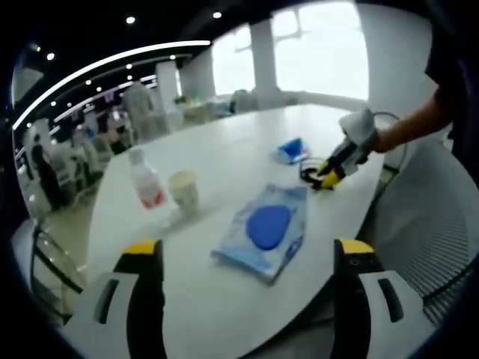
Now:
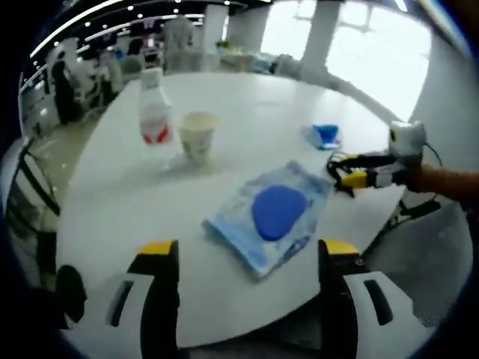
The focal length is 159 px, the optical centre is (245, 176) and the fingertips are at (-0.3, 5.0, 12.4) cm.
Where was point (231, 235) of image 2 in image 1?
[236, 255]
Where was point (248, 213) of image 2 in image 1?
[245, 235]
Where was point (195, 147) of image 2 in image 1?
[187, 199]
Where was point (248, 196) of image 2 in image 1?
[240, 223]
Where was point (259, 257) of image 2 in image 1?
[265, 263]
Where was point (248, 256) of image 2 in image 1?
[254, 266]
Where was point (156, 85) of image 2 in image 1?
[142, 160]
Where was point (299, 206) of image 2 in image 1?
[285, 215]
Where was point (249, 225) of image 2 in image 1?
[248, 243]
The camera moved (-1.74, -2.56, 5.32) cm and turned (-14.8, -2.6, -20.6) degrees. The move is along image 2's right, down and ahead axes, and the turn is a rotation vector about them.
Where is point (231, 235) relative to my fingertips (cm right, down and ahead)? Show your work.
In image 1: (236, 255)
Lens distortion: too large to triangulate
Depth by eye ~ 19.3 cm
Right of the camera ~ -1.8 cm
Down from the camera ~ 7.5 cm
From the fingertips = (right, down, depth) - fingertips = (-1.8, 7.5, 19.3) - (-0.3, 5.0, 12.4) = (-1.5, 2.5, 6.9) cm
Would the fingertips close on that exact spot? no
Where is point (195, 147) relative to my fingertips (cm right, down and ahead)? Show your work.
In image 1: (187, 199)
Lens distortion: small
Without the rotation = (187, 199) rotated by (14.8, 2.6, 20.6) degrees = (197, 138)
Shift in y = 138 - 147 = -9 px, too small to triangulate
Depth by eye ~ 25.5 cm
Right of the camera ~ -8.4 cm
Down from the camera ~ -4.8 cm
From the fingertips = (right, down, depth) - fingertips = (-8.4, -4.8, 25.5) - (-0.3, 5.0, 12.4) = (-8.1, -9.8, 13.1) cm
Would the fingertips close on that exact spot? no
